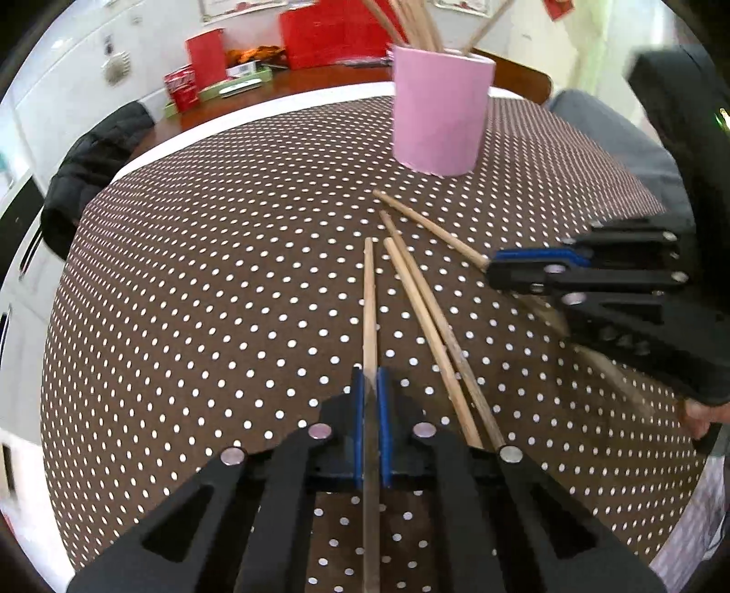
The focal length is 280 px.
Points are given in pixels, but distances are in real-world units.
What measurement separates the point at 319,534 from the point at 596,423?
162mm

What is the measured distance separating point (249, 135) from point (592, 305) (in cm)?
37.5

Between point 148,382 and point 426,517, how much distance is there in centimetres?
17.2

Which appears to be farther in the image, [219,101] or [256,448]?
[219,101]

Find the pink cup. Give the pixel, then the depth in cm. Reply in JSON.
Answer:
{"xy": [440, 114], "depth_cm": 17.1}

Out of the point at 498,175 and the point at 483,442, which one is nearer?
the point at 483,442

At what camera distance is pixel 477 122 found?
0.176 meters

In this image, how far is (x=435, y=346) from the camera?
0.140m

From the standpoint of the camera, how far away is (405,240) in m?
0.182

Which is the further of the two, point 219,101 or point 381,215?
point 219,101

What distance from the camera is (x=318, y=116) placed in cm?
30.4

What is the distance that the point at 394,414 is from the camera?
0.093 meters

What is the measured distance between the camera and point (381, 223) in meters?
0.191

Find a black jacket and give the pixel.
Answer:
[96, 164]

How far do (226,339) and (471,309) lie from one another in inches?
5.62

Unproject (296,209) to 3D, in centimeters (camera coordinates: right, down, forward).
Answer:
(-5.4, -7.3, 20.0)

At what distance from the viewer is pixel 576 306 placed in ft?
0.277

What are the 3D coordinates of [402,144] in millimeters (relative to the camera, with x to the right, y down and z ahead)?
(30, -142, 217)

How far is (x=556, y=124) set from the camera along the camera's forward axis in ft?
1.170
